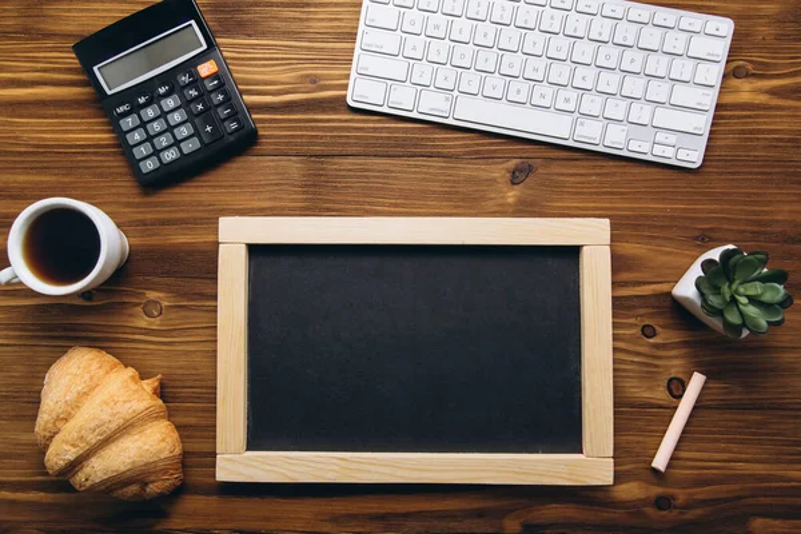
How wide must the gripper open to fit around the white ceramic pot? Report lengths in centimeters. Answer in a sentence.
Measured across, the white ceramic pot comes to 6.1 cm.
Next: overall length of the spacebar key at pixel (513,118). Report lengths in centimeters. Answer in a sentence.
The overall length of the spacebar key at pixel (513,118) works out to 9.2 cm.
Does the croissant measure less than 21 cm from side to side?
Yes
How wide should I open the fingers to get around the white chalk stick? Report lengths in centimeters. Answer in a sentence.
The breadth of the white chalk stick is about 1.1 cm.
